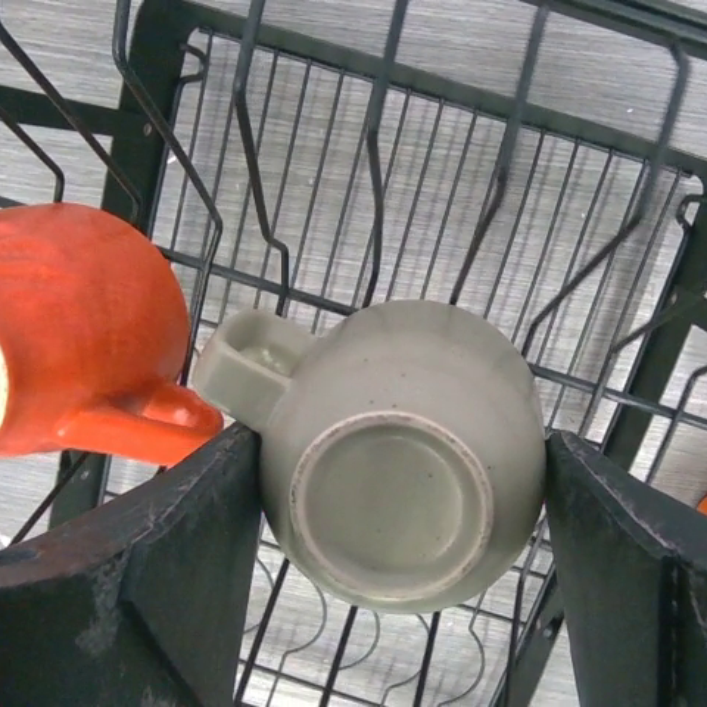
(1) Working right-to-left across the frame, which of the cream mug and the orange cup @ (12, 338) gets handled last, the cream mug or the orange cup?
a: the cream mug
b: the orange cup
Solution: b
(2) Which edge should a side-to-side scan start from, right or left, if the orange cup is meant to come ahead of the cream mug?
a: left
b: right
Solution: a
